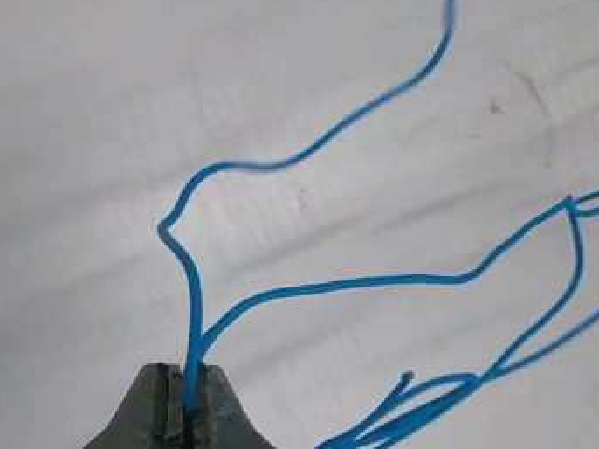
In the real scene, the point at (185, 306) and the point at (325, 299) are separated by 49 millimeters, point to point.
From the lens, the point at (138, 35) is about 248 millimeters away.
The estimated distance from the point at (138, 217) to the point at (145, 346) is 43 millimeters.
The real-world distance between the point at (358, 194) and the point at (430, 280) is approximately 41 millimeters.
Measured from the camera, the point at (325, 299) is 266 millimeters away.
